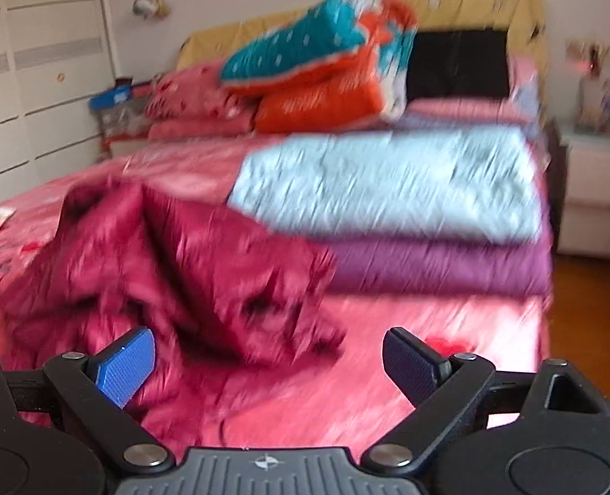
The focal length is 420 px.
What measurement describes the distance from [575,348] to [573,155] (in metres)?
0.679

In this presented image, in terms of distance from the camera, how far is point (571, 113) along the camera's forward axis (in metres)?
1.543

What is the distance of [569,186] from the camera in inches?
52.93

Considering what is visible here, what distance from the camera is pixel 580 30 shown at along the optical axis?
4.453 ft

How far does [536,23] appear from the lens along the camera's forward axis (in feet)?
4.751

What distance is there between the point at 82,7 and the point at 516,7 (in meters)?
2.818

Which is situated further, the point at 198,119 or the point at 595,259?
the point at 198,119

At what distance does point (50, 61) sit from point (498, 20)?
2725 mm

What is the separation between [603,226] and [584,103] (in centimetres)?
57.7

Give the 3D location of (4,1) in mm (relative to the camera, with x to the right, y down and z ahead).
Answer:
(-1914, -1599, 1879)

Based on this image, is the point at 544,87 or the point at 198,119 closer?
the point at 544,87

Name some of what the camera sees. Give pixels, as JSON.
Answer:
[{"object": "coat", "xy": [181, 275]}]

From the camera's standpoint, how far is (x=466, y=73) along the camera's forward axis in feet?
4.888

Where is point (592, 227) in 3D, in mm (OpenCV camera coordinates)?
(1107, -67, 1351)

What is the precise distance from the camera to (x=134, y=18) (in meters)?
2.539

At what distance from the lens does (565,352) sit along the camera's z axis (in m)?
1.104

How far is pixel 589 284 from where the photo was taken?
138.8 cm
